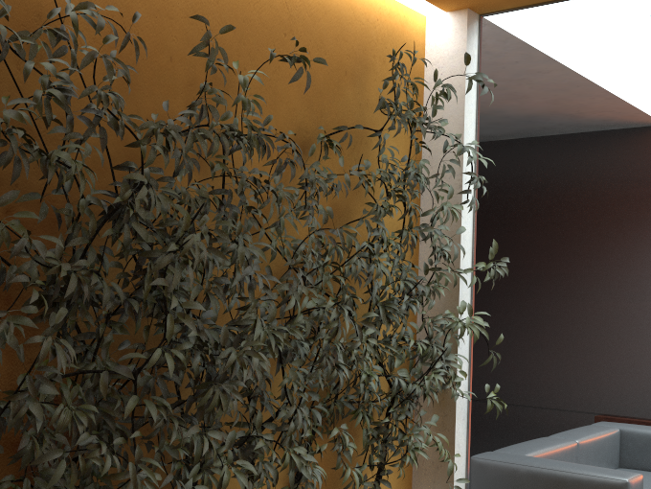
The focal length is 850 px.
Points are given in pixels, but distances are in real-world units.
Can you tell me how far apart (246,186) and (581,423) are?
499 centimetres

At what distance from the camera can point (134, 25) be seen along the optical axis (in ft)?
9.95

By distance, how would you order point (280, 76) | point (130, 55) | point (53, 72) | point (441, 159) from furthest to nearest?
1. point (441, 159)
2. point (280, 76)
3. point (130, 55)
4. point (53, 72)

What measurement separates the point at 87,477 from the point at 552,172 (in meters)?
5.61

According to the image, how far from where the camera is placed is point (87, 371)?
92.9 inches

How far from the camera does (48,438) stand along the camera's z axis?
2.49m

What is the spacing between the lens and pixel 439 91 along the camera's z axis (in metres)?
4.00

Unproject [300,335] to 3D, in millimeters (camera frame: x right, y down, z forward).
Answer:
(-87, 315, 2957)

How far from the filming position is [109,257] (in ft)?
9.62

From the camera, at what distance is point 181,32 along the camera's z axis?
3.20 m

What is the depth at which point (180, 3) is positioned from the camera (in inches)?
126

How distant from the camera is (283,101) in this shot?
3.62m

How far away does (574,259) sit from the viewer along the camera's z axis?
7.17 metres

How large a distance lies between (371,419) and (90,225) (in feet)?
5.47

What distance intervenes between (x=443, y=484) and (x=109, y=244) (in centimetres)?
219

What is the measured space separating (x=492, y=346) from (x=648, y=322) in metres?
1.45

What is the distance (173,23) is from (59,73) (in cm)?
72

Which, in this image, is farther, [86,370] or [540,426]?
[540,426]

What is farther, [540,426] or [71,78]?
[540,426]

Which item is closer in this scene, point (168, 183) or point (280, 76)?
point (168, 183)

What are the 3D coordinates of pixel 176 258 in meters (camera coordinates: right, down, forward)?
(-0.43, 0.04, 2.48)

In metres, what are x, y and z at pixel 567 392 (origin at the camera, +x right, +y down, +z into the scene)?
(2.08, 1.27, 7.13)

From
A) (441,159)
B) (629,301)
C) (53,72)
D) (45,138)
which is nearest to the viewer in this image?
(53,72)
